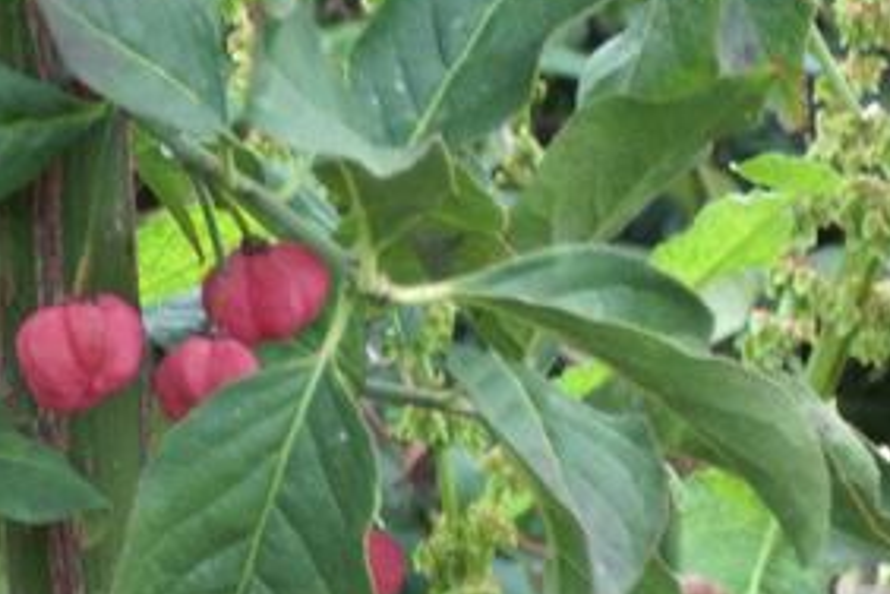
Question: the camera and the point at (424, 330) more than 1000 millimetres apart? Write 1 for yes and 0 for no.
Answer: 0

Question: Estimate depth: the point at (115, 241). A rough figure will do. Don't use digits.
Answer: Four hundred thirteen millimetres

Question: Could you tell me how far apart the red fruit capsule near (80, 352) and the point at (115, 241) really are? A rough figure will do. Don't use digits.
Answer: Twenty-four millimetres

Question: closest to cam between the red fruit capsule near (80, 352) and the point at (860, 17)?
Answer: The red fruit capsule near (80, 352)

